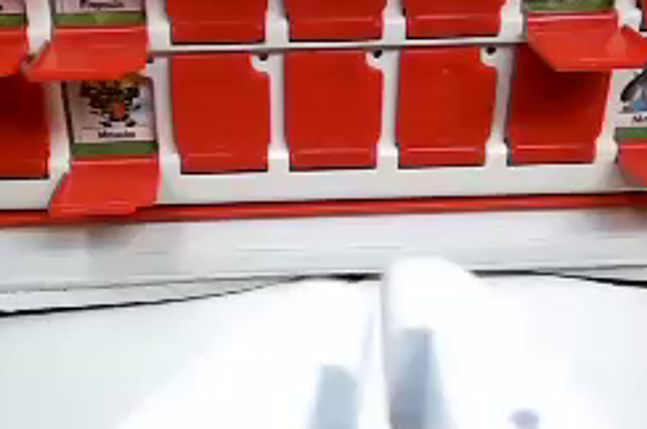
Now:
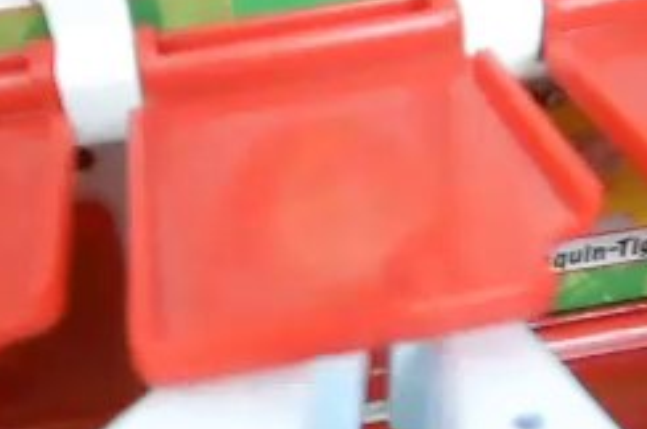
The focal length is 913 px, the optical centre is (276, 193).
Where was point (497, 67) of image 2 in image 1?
out of view
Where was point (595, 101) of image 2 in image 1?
out of view
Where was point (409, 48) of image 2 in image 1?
out of view
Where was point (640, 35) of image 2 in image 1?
out of view
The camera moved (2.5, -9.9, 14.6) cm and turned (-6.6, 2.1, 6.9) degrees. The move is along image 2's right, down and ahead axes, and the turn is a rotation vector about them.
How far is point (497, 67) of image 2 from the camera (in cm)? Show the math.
Match in image 1: out of view, so can't triangulate
Estimated depth ≈ 6.7 cm
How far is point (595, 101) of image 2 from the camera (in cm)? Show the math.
Match in image 1: out of view, so can't triangulate
Estimated depth ≈ 6.3 cm
